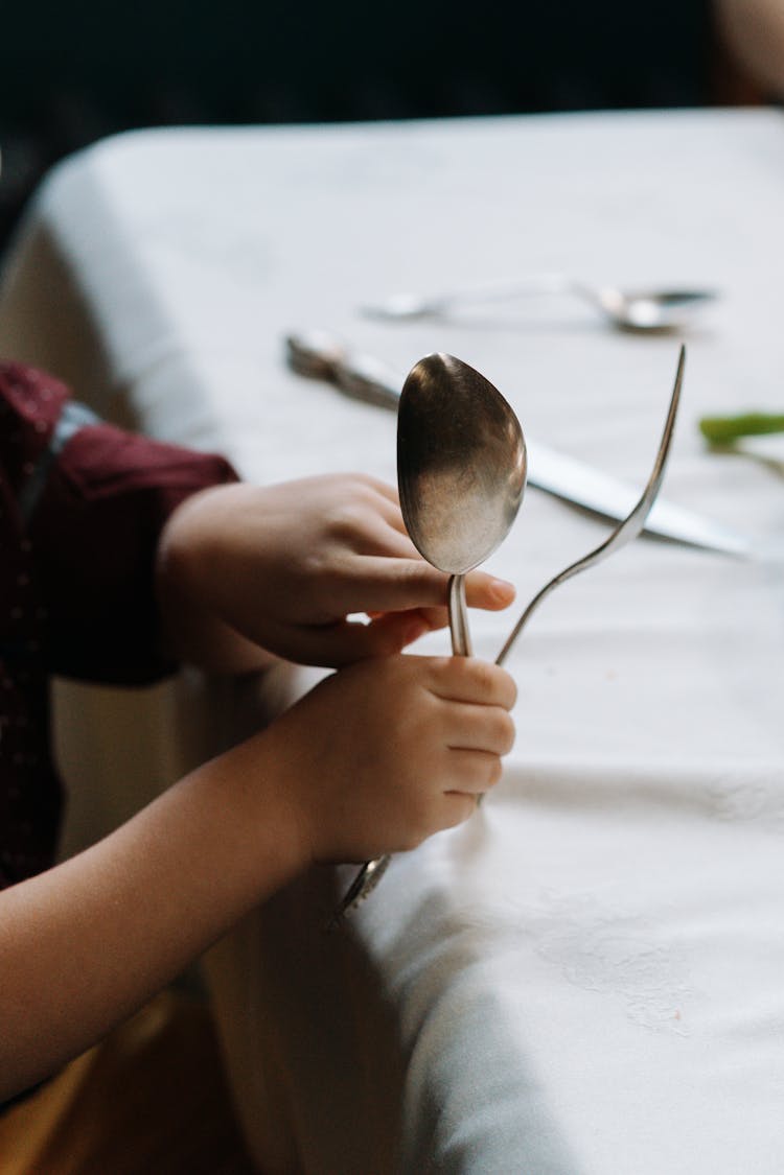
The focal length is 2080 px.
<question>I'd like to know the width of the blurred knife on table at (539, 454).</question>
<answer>1.8 cm</answer>
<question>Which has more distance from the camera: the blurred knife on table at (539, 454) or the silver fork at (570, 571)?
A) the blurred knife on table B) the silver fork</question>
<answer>A) the blurred knife on table</answer>
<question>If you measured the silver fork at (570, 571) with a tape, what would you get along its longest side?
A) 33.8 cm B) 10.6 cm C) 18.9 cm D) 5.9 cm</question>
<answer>C) 18.9 cm</answer>
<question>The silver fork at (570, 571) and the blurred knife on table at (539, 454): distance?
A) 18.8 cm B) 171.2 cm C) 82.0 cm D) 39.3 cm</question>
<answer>A) 18.8 cm</answer>
